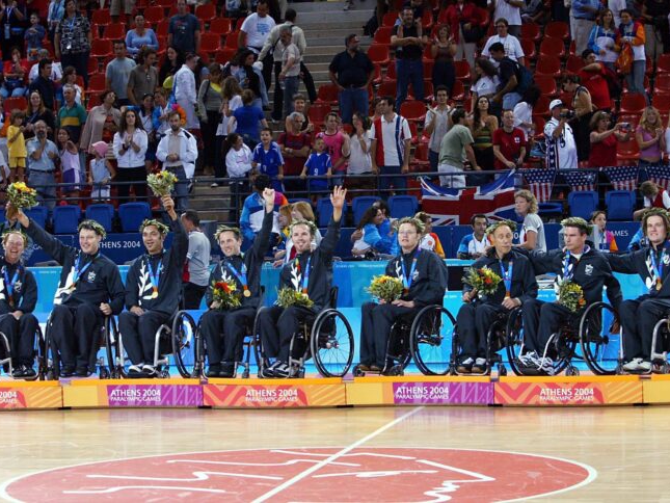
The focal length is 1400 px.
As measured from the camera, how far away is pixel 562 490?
7.95m

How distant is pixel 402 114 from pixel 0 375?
795 cm

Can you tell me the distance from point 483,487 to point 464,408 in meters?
3.74

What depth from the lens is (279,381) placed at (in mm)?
12136

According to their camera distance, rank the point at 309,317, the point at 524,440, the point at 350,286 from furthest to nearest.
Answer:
1. the point at 350,286
2. the point at 309,317
3. the point at 524,440

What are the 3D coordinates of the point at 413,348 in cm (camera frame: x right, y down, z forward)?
(68, 84, 1207)

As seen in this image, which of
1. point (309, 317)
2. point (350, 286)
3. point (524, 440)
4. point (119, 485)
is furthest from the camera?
point (350, 286)

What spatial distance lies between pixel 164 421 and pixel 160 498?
3.60 m

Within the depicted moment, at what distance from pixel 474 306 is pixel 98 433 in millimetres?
3500

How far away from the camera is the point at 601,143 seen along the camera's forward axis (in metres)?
17.4

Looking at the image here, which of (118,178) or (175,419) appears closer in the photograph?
(175,419)

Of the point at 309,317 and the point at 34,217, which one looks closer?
the point at 309,317

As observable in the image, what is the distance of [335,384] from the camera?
1209 cm

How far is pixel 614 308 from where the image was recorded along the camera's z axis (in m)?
12.1

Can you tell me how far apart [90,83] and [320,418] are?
1212 centimetres

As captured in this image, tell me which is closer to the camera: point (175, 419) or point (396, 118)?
point (175, 419)

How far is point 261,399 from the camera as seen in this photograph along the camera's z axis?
12.2 m

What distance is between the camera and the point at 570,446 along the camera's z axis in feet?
31.3

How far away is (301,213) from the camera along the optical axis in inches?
567

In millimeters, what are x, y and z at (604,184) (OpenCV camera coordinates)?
(3243, -808, 16824)

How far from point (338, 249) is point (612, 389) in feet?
19.6

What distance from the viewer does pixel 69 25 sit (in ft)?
71.1

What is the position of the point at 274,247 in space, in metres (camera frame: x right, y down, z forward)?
(-0.68, -0.04, 15.85)
